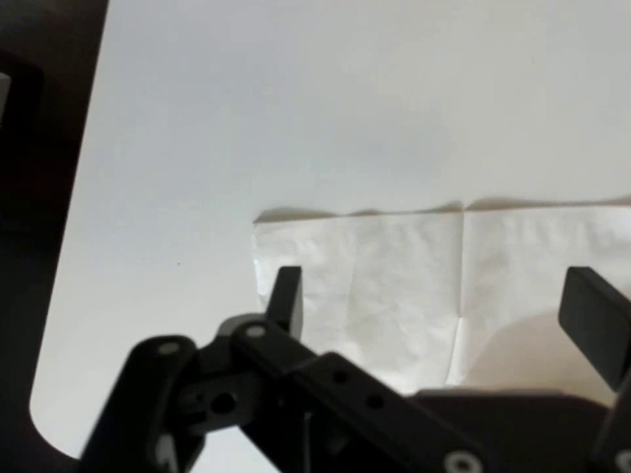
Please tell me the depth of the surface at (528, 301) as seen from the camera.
approx. 30.0 centimeters

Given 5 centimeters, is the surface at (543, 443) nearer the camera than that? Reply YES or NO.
NO

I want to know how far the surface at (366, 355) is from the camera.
approx. 31.6 centimeters

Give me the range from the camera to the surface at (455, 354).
approx. 31.7 centimeters

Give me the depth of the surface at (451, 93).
approx. 24.9 centimeters

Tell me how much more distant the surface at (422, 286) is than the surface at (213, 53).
approx. 5.3 centimeters

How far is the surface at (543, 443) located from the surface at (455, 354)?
approx. 24.6 centimeters

